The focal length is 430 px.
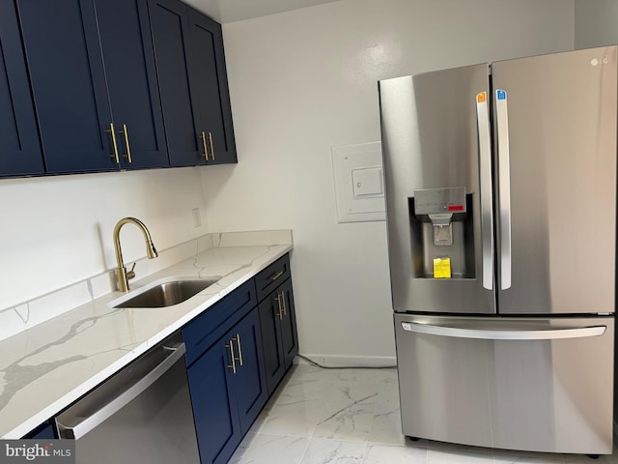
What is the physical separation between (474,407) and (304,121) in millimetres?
1811

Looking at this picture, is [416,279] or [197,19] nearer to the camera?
[416,279]

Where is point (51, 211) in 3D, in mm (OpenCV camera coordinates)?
(-1071, -86, 1806)

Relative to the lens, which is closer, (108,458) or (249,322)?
(108,458)

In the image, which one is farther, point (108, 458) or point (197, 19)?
point (197, 19)

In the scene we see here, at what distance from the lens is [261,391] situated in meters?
2.32

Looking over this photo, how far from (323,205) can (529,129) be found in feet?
4.41

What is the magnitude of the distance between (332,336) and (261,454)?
0.95m

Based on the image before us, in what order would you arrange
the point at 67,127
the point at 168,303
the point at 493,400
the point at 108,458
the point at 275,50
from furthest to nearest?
the point at 275,50, the point at 168,303, the point at 493,400, the point at 67,127, the point at 108,458

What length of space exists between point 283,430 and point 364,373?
72 cm

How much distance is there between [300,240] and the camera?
2.82 metres

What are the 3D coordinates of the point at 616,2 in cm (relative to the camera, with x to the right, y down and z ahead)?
(129, -96, 182)

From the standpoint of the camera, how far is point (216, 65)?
2617 millimetres

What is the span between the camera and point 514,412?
1.86 meters

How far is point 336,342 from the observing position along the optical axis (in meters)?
2.89

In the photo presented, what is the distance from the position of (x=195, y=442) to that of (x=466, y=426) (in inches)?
46.2

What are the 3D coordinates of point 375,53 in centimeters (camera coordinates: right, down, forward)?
(38, -103, 250)

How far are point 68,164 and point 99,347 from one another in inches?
24.2

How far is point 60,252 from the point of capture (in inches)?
72.1

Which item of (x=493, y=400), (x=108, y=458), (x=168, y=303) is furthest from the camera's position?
(x=168, y=303)

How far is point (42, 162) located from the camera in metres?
1.37

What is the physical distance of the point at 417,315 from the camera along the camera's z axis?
6.31 ft

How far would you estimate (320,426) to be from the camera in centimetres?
229
